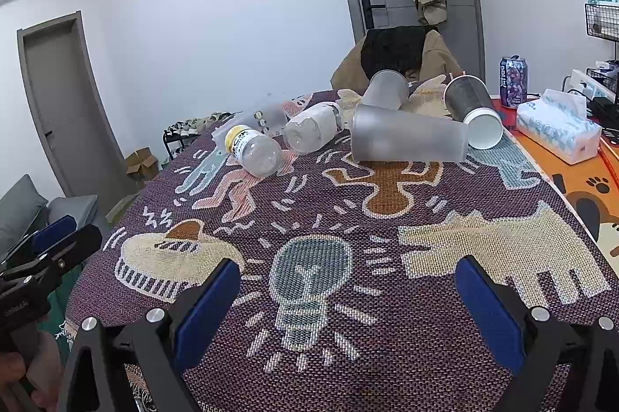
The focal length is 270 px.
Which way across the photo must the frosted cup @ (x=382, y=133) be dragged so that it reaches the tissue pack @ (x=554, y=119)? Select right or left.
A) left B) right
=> B
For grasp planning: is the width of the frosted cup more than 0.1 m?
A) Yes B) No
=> B
